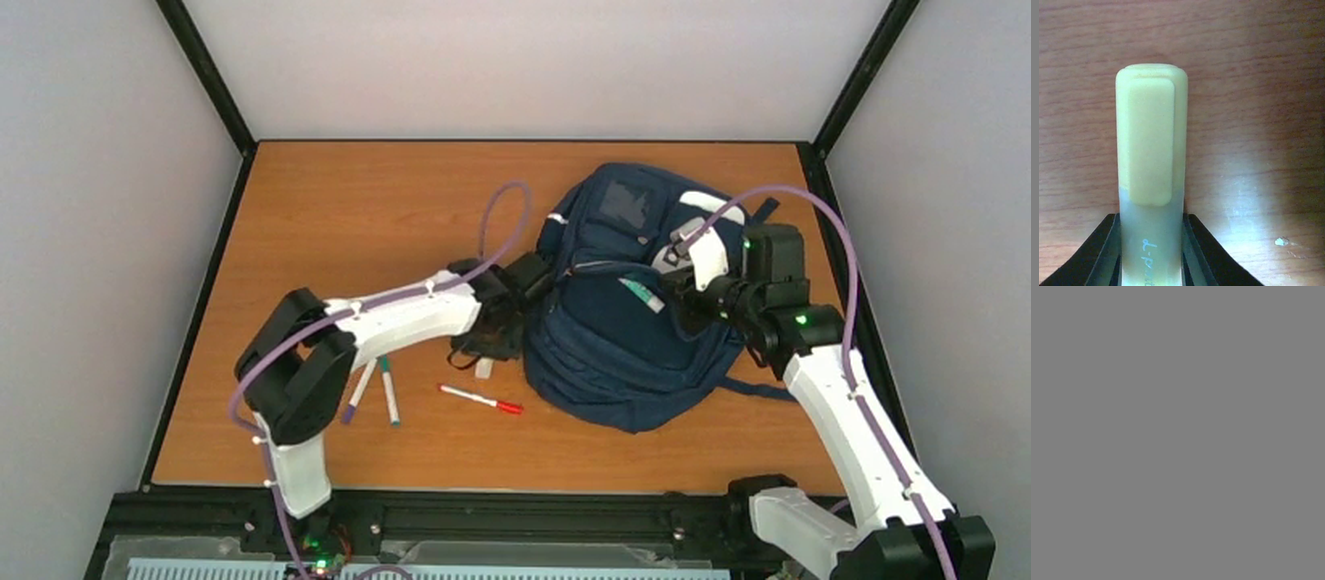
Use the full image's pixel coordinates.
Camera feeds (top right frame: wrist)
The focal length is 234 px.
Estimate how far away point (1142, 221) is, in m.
0.084
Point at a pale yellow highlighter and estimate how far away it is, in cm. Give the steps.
Pixel: (1151, 179)
Opposite edges: (1118, 174), (1184, 174)
Apparent span = 1184 − 1118 = 66 px
Real span ≈ 2.4 cm
Distance = focal length × real span ÷ apparent span = 234 × 2.4 ÷ 66 = 8.5 cm
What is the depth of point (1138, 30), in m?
0.082
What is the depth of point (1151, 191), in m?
0.082
